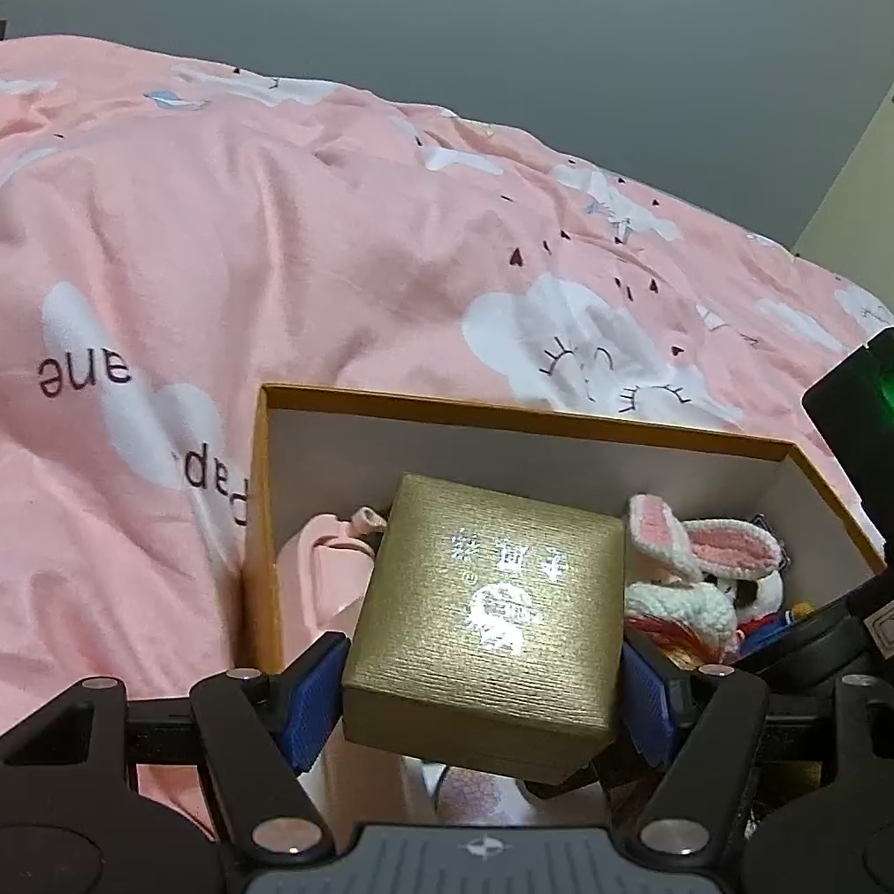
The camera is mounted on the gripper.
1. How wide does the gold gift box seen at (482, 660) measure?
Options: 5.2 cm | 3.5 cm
5.2 cm
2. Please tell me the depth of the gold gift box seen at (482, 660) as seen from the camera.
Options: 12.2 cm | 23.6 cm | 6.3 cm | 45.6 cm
12.2 cm
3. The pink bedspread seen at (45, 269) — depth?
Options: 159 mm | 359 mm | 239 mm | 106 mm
239 mm
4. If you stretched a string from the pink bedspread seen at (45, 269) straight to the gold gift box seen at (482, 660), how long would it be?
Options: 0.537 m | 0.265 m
0.265 m
